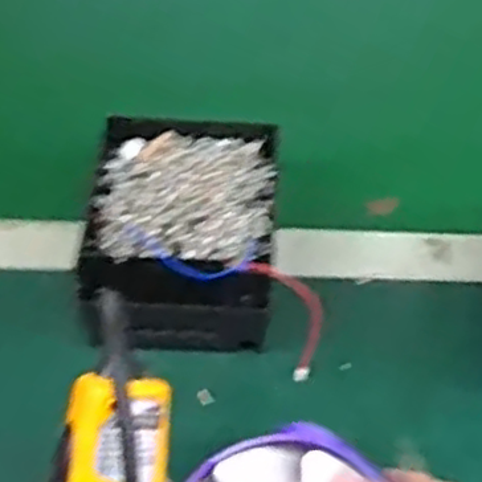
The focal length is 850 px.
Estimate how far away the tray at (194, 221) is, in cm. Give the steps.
Endpoints: (176, 121), (176, 349)
True size: about 15.3 cm
Apparent size = 349 - 121 = 228 px
Distance = focal length * true size / apparent size = 850 * 15.3 / 228 = 57.0 cm
